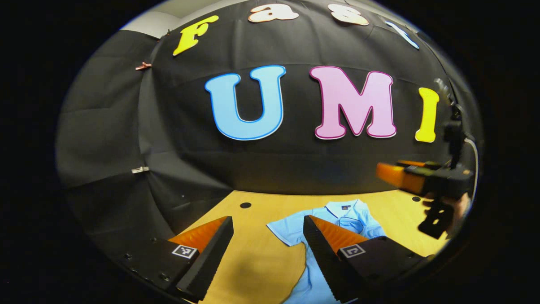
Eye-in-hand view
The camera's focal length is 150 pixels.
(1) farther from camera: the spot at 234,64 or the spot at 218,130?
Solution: spot at 218,130
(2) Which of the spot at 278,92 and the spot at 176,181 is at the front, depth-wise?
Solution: spot at 278,92
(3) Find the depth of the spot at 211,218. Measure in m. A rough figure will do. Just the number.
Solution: 0.53
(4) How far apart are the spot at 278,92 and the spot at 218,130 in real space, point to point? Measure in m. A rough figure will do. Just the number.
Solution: 0.32
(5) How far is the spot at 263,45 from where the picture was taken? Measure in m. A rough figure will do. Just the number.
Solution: 0.44
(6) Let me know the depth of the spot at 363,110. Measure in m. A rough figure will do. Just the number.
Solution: 0.45
